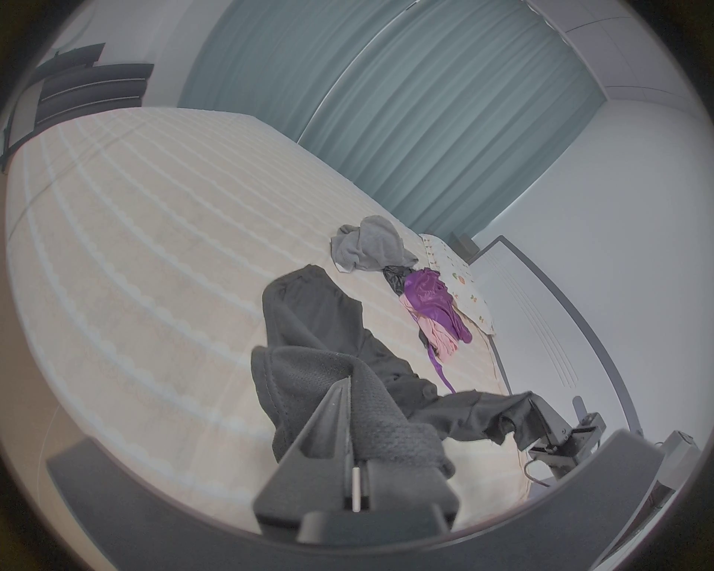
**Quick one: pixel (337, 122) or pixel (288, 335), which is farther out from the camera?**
pixel (337, 122)

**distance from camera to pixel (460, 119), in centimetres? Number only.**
102.6

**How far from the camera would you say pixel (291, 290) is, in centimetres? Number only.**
29.7

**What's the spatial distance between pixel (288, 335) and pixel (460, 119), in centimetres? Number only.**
173.3

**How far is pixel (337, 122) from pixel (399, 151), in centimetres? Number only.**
53.0

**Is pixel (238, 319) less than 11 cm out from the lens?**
Nope.

